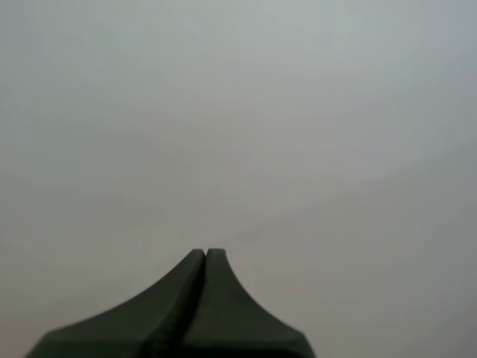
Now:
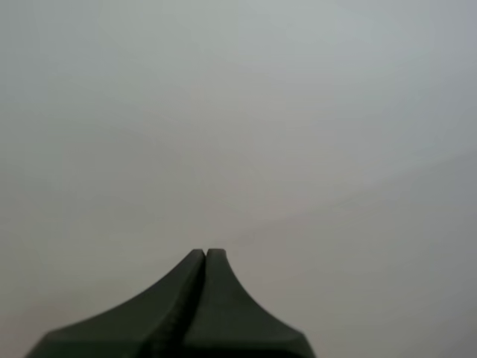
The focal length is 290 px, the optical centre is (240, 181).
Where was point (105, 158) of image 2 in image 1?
[109, 159]
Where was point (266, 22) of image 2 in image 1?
[265, 17]
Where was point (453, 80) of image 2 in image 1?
[458, 68]
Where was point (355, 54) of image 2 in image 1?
[356, 46]
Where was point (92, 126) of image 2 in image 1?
[95, 127]
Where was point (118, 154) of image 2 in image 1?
[122, 155]
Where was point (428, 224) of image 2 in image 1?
[436, 216]
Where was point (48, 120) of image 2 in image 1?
[52, 123]
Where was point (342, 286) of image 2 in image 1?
[350, 280]
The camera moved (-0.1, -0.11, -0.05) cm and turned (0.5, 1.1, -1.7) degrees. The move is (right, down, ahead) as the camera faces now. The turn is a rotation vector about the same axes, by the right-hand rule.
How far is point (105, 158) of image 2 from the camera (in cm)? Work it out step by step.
Match in image 1: (109, 159)
Lens distortion: small
Without the rotation = (109, 159) rotated by (-0.5, -1.1, 1.7) degrees = (103, 157)
Disparity in x = 103 − 105 = -2 px, too small to triangulate
Estimated depth ≈ 29.5 cm
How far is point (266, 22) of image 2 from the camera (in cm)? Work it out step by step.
Match in image 1: (265, 17)
Lens distortion: small
Without the rotation = (265, 17) rotated by (-0.5, -1.1, 1.7) degrees = (264, 21)
Disparity in x = 264 − 266 = -2 px, too small to triangulate
Estimated depth ≈ 26.4 cm
